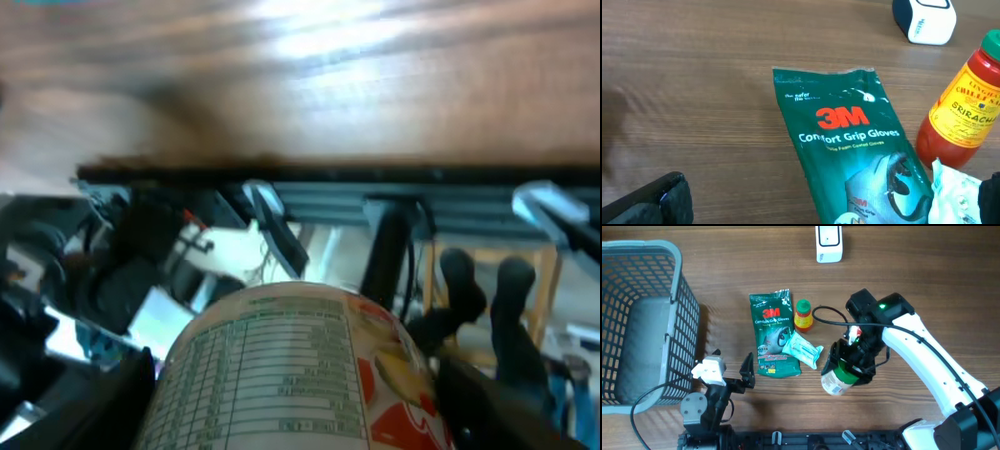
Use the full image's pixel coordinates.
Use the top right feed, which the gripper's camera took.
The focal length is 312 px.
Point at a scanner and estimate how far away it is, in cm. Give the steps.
Pixel: (925, 7)
Endpoints: (891, 4), (955, 12)
Size in pixels = sqrt((955 - 891)^2 + (12 - 4)^2) = 64 px
Real size ≈ 11.6 cm
Depth = focal length * real size / size in pixels = 312 * 11.6 / 64 = 56.5 cm
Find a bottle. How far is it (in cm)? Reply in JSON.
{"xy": [975, 104], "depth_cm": 28.3}
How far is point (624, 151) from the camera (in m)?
0.275
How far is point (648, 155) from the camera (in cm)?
27.6
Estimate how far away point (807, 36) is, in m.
0.489
